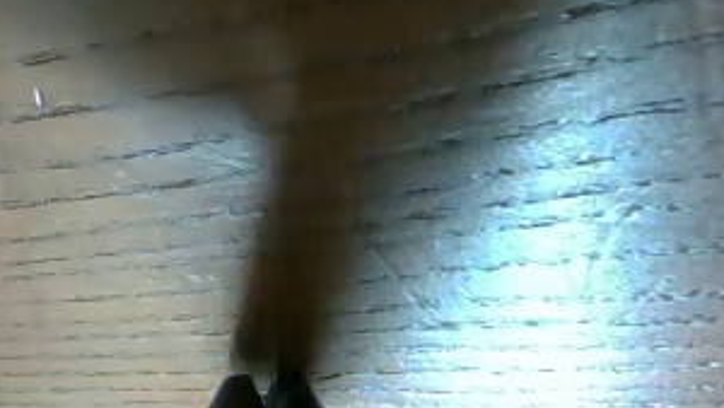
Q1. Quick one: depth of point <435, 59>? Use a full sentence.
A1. The depth of point <435, 59> is 6.1 cm.

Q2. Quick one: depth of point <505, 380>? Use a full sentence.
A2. The depth of point <505, 380> is 9.1 cm.

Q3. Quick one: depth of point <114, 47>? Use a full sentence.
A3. The depth of point <114, 47> is 6.3 cm.

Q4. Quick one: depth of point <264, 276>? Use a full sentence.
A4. The depth of point <264, 276> is 8.3 cm.

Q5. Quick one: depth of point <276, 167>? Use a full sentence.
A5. The depth of point <276, 167> is 7.1 cm.

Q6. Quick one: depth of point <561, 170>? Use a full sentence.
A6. The depth of point <561, 170> is 6.8 cm.

